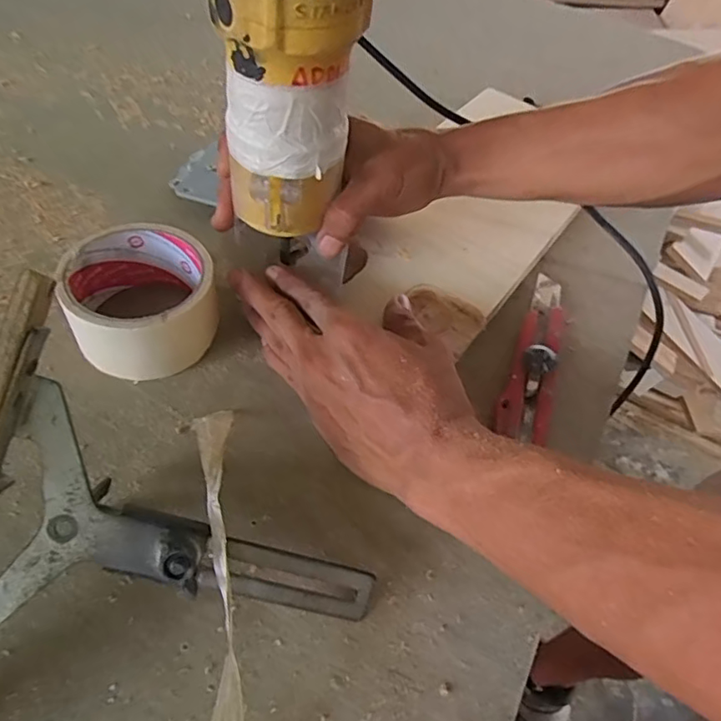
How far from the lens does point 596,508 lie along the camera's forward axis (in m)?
0.201

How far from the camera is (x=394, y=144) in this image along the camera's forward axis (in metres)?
0.373

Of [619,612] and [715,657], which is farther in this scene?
[619,612]

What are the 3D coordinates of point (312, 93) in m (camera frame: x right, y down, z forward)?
(-0.024, -0.136, 0.290)

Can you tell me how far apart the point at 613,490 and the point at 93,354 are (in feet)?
0.931

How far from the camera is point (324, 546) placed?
0.301 meters

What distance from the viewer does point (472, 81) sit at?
1995mm

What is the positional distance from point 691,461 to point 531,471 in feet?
4.209

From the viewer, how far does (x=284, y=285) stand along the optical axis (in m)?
0.355

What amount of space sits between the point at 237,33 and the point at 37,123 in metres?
0.327

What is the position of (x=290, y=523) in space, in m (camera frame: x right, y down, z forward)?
(-0.038, 0.089, 0.307)

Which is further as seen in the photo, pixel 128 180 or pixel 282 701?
pixel 128 180

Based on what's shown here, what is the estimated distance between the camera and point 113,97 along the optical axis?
53.3 centimetres

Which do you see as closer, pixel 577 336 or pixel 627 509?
pixel 627 509

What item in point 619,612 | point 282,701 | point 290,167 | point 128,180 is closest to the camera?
point 619,612

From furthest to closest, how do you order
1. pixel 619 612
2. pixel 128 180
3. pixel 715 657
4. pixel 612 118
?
1. pixel 128 180
2. pixel 612 118
3. pixel 619 612
4. pixel 715 657

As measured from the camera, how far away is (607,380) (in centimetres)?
39.3

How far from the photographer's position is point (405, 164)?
367 mm

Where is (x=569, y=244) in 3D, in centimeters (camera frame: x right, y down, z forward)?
(17.6, -9.7, 48.3)

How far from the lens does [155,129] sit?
1.674ft

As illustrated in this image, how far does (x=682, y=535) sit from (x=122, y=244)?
342 mm

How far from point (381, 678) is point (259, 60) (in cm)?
30.0

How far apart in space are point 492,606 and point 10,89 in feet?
1.942
